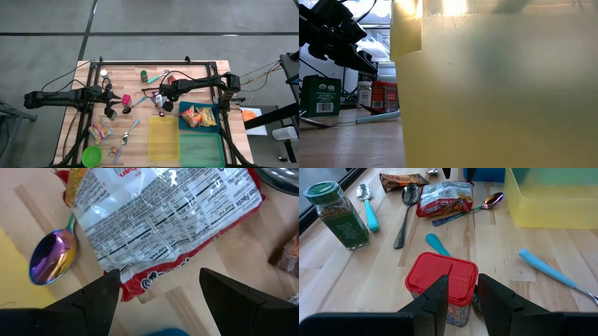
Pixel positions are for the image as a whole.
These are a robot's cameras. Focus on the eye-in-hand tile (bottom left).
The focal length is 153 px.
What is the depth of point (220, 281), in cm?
8.7
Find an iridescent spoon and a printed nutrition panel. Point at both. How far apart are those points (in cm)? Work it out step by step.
Iridescent spoon: pixel (49, 261), depth ≈ 13.2 cm
Printed nutrition panel: pixel (163, 219), depth ≈ 9.1 cm
Gap across the image ≈ 10.0 cm
Depth gap = 13.2 - 9.1 = 4.1 cm
Total distance = √(gap across the image² + depth gap²) = √(10.0² + 4.1²) = 10.8 cm
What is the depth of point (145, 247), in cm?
9.9
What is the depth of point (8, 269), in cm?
15.8
